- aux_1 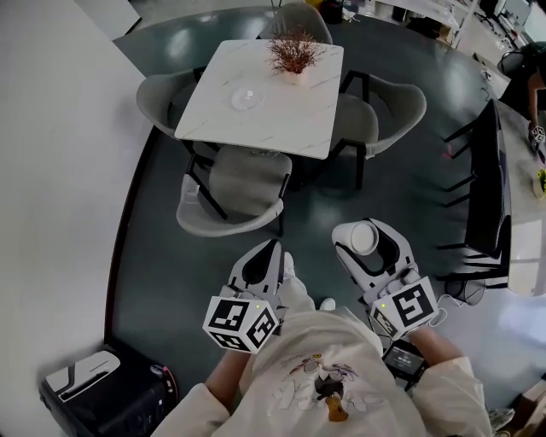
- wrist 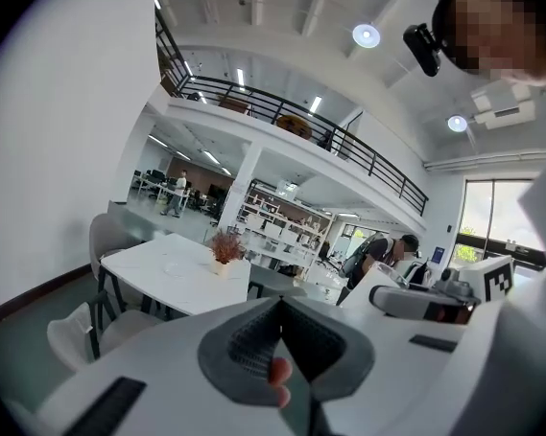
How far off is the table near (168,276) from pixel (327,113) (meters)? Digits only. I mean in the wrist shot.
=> 6.48
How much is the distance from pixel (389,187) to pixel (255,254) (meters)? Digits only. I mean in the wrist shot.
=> 4.05
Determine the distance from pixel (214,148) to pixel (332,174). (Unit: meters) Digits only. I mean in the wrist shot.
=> 4.00
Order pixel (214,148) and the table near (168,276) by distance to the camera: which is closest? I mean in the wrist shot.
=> table near (168,276)
